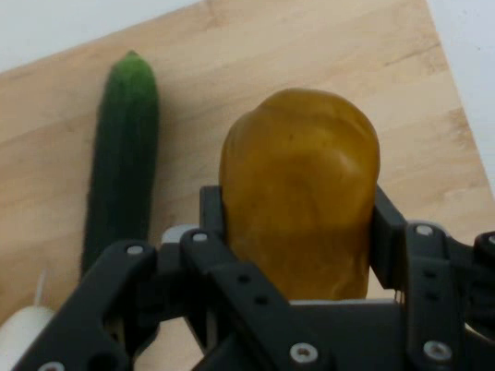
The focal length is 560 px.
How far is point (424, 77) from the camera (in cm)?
33.8
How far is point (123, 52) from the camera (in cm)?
36.6
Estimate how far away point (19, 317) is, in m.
0.332
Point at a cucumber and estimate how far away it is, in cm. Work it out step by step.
Position in the image: (126, 136)
Edges: (93, 162), (154, 169)
Size in pixels = sqrt((154 - 93)**2 + (169 - 162)**2) = 61 px
Real size ~ 3.8 cm
Depth = focal length * real size / size in pixels = 560 * 3.8 / 61 = 34.9 cm
